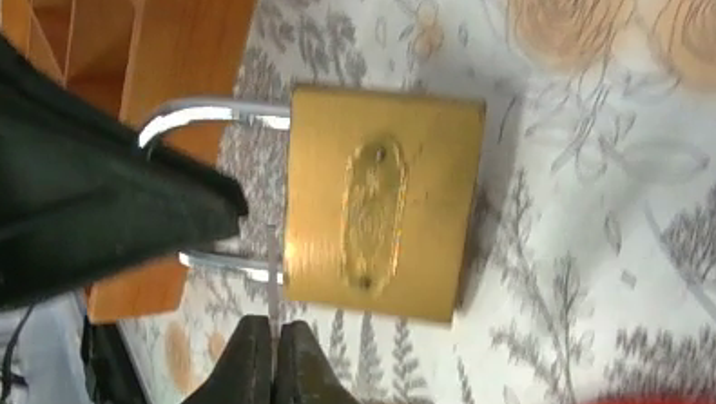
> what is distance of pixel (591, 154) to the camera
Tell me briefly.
19.4 centimeters.
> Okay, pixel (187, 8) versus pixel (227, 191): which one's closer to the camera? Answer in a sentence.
Pixel (227, 191) is closer.
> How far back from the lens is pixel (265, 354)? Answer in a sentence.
Its depth is about 11.8 centimeters.
